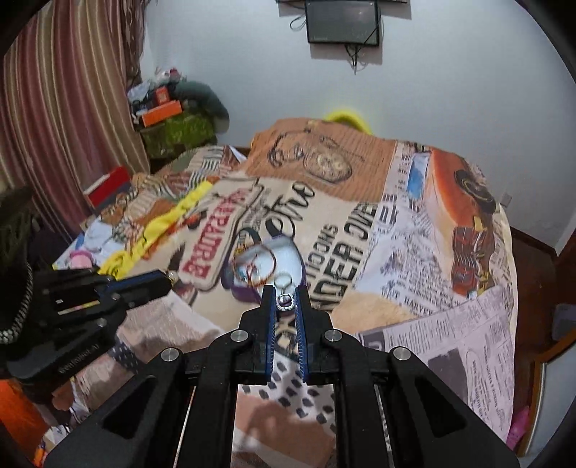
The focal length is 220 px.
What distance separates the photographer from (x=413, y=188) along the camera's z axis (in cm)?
50.7

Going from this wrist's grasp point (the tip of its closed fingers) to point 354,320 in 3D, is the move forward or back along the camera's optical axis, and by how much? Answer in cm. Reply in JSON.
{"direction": "forward", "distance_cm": 8.6}

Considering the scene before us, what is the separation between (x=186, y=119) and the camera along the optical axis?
51.93 inches

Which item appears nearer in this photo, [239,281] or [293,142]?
[239,281]

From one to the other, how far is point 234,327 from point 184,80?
6.257ft

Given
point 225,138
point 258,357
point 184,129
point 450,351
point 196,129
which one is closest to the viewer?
point 258,357

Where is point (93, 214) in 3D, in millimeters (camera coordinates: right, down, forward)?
(-1132, -142, 989)

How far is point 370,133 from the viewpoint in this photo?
1.174 meters

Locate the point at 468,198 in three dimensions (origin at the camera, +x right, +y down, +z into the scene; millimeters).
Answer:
(482, -101, 412)

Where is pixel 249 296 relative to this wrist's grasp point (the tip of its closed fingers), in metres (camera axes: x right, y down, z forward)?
(-0.038, 0.033, 0.131)

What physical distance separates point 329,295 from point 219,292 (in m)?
0.144

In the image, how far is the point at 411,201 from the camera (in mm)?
407

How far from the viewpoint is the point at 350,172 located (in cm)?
53.7

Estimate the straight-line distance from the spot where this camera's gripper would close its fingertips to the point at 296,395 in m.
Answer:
0.112

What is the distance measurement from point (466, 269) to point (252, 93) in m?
1.557

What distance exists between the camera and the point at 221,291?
0.288 m

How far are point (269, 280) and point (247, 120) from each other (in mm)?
1536

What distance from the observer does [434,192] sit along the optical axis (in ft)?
1.565

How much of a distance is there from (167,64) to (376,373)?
2.236 metres

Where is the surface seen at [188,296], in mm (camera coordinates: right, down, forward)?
(-125, 80, 277)

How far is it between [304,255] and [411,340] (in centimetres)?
18.4

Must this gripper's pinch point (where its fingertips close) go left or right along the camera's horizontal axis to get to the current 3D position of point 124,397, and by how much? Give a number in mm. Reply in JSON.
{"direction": "left", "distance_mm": 48}

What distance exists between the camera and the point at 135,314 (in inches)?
9.68

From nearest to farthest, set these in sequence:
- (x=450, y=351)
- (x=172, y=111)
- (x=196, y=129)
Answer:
(x=450, y=351) → (x=172, y=111) → (x=196, y=129)

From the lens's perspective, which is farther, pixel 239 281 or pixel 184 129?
pixel 184 129

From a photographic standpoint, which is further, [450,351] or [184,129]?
[184,129]

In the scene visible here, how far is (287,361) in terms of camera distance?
0.625 feet
